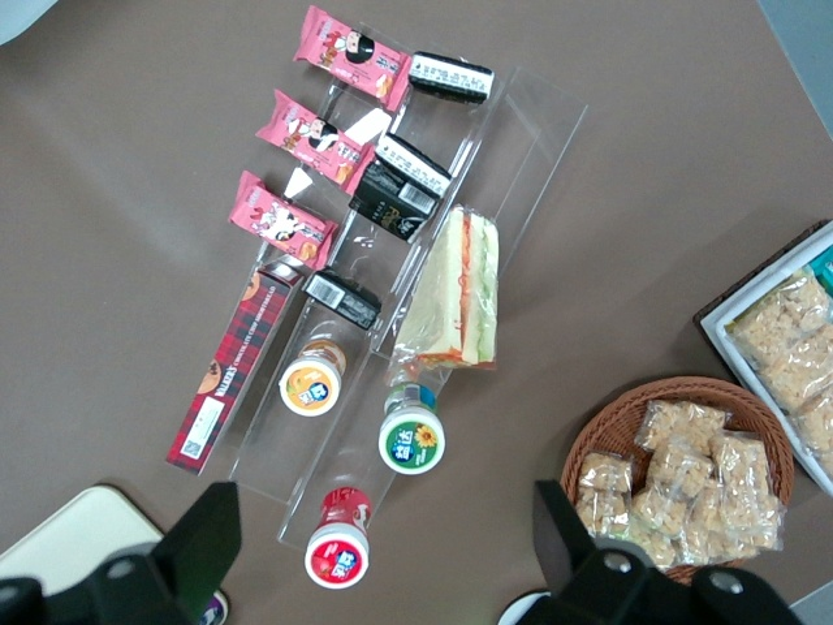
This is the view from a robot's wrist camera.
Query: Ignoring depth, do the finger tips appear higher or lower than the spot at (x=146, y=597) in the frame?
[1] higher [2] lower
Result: [1] higher
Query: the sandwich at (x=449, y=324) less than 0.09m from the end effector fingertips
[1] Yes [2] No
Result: [2] No
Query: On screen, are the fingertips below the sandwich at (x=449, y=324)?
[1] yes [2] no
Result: [1] yes
